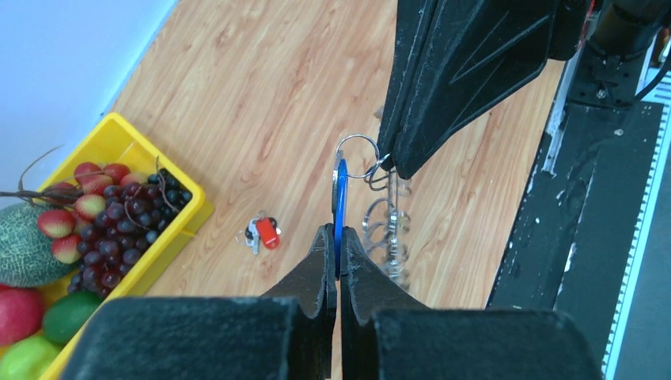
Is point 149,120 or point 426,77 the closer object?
point 426,77

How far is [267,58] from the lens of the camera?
58.5 centimetres

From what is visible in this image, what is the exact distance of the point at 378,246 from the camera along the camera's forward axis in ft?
1.447

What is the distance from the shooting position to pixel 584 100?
0.436 m

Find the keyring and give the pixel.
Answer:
(388, 229)

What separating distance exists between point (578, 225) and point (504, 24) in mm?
359

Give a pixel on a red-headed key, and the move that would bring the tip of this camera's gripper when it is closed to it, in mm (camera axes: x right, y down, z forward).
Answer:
(264, 231), offset (-106, 36, 327)

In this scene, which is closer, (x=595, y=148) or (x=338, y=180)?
(x=338, y=180)

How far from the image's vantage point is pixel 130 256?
1.437ft

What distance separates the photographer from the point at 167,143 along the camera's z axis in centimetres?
57.7

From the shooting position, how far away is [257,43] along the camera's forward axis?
1.973 ft

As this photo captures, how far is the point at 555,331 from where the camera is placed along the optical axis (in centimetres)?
3.2

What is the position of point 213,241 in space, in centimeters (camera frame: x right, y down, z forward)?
(-18.8, 7.1, 50.0)

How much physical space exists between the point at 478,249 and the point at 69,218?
0.527 meters

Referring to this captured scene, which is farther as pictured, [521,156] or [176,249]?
[176,249]

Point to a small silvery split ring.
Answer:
(359, 155)

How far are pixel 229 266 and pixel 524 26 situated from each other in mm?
453

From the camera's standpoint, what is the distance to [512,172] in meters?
0.435

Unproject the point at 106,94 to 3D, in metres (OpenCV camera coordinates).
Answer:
(-0.449, -0.188, 0.646)

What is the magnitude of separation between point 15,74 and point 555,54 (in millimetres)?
712
